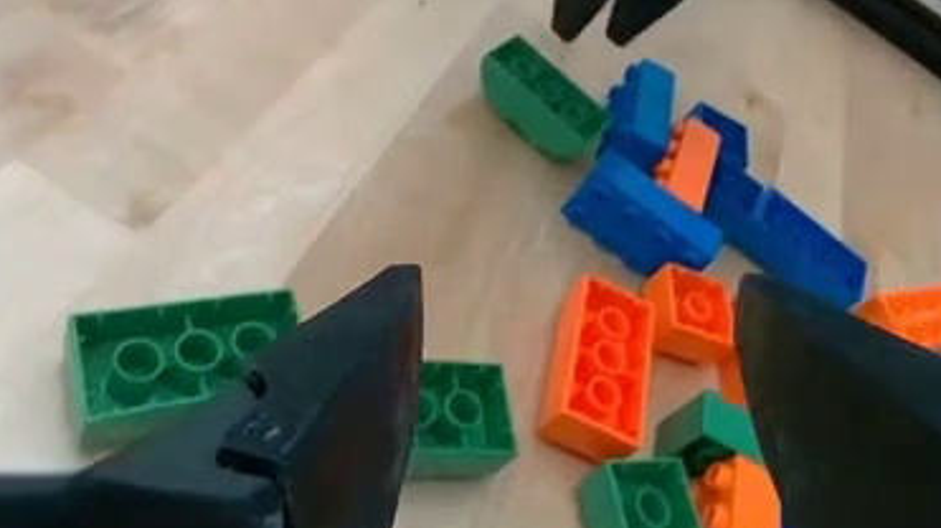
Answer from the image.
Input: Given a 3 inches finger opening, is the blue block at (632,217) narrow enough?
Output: Yes
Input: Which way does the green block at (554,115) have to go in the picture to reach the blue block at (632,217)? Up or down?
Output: Down
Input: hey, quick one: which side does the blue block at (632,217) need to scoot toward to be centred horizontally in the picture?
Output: Left
